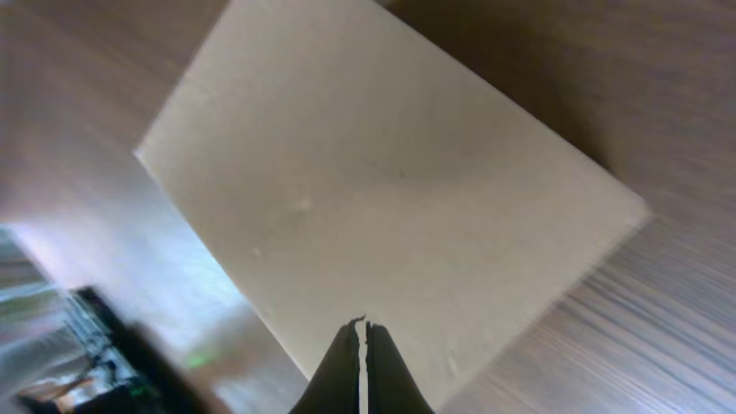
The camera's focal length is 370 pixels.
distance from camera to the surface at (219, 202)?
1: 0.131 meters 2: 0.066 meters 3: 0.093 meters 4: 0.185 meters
4
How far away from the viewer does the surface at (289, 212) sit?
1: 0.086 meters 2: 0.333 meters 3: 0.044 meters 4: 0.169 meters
4
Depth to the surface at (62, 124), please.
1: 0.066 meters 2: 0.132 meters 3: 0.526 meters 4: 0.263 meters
3
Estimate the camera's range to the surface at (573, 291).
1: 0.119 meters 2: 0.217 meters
2
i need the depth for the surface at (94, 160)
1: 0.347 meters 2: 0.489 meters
2
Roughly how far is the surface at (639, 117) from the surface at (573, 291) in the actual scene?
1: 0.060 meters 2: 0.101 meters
2
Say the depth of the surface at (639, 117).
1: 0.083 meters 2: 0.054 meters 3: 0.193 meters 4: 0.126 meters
3
